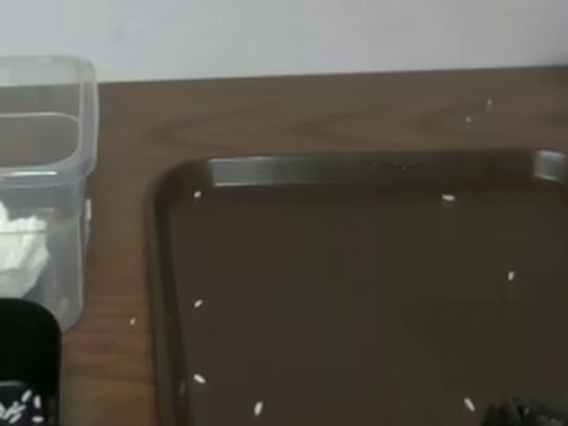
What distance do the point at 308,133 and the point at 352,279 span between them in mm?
175

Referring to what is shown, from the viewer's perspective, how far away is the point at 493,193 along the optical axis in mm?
489

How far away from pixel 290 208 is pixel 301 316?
9.9 centimetres

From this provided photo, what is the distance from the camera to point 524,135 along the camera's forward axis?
57.2cm

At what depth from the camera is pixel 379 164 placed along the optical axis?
1.611 ft

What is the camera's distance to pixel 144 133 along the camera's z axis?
0.523m

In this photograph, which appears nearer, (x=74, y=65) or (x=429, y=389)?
(x=429, y=389)

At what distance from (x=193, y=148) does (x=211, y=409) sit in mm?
239

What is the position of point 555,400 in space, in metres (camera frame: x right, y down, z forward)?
(0.114, 0.081, 0.341)

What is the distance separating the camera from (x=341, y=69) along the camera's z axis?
64.7 cm

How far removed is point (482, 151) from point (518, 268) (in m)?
0.143

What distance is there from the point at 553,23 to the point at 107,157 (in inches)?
16.49

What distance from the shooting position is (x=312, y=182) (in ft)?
1.572

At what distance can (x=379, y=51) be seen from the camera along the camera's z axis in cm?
64.7

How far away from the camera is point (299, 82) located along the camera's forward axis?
0.624 metres

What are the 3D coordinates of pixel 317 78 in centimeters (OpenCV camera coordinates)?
(2.6, -11.7, 63.6)

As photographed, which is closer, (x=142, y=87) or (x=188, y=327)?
(x=188, y=327)

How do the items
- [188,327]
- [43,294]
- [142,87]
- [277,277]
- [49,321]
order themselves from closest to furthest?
[49,321] → [43,294] → [188,327] → [277,277] → [142,87]

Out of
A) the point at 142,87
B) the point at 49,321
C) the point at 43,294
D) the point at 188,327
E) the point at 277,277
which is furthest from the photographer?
the point at 142,87

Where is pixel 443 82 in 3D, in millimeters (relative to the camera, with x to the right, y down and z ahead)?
(131, -112, 645)

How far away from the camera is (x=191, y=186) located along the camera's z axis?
0.459m

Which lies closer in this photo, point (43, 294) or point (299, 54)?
point (43, 294)

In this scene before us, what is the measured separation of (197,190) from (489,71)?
33.9 cm
